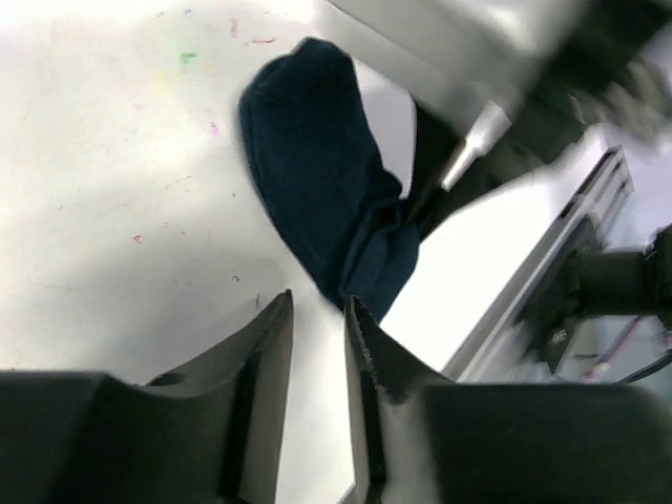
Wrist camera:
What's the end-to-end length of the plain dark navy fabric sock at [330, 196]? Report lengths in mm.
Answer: Estimated 135 mm.
